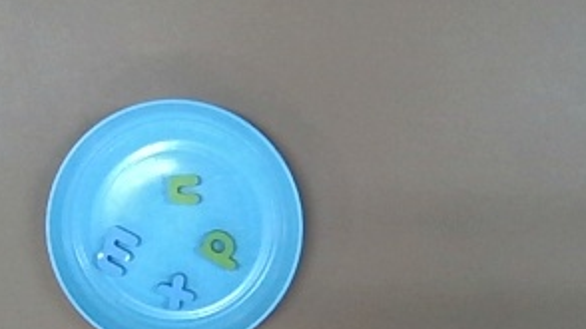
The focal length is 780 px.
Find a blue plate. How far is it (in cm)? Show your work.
Location: (174, 204)
Edges: (46, 227), (301, 227)
Size in pixels = 301 - 46 = 255 px
Actual size: about 19.9 cm
Distance = focal length * actual size / size in pixels = 780 * 19.9 / 255 = 60.9 cm
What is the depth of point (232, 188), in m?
0.61
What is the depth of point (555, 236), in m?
0.62
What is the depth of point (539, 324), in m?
0.62
